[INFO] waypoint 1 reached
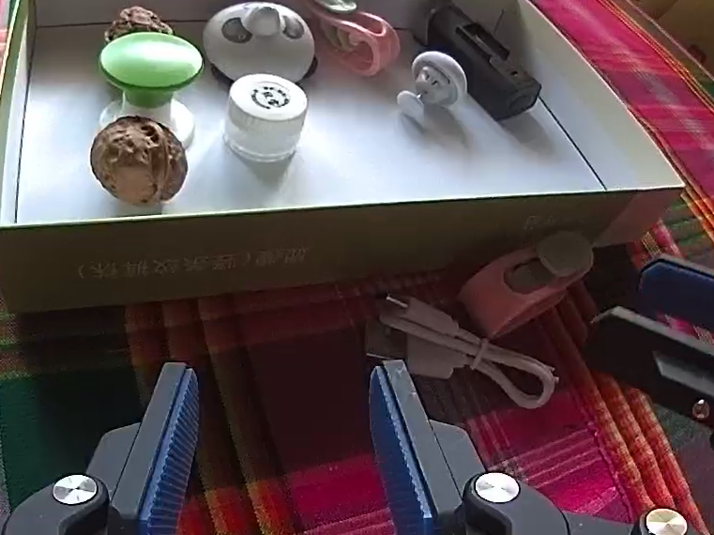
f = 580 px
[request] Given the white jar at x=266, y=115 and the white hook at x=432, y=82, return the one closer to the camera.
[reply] The white jar.
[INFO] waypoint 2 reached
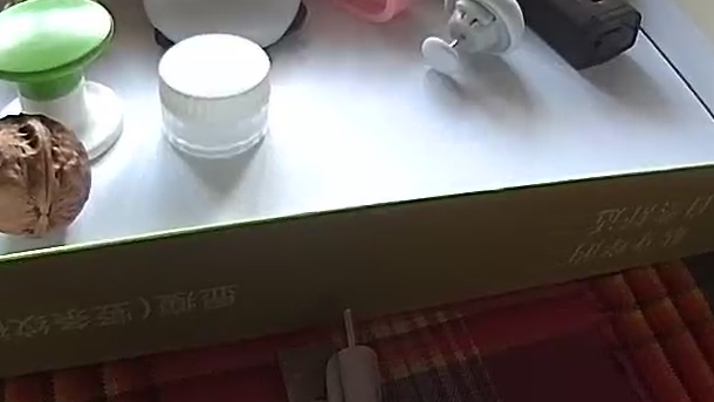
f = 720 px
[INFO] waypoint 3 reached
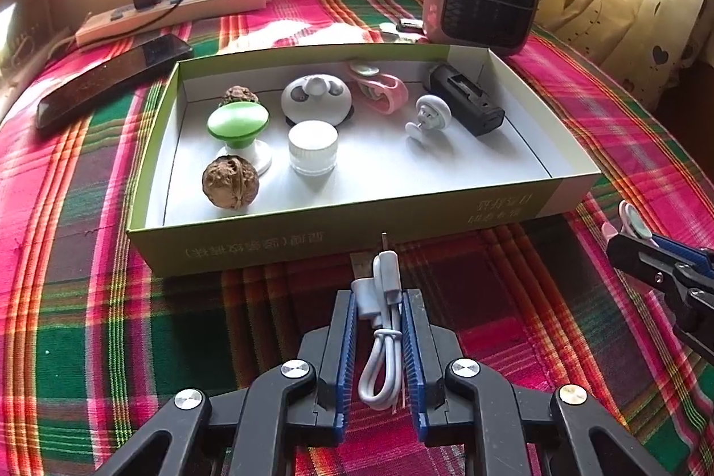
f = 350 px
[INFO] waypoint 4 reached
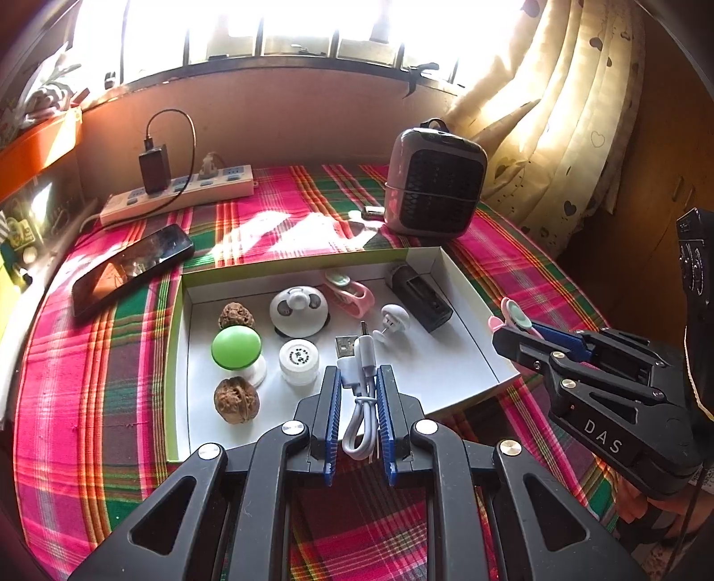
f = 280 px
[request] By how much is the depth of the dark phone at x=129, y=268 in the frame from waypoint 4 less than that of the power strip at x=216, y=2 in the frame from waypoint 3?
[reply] 0.115 metres.
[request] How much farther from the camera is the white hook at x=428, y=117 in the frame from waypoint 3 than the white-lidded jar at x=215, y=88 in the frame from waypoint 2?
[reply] 0.055 metres.
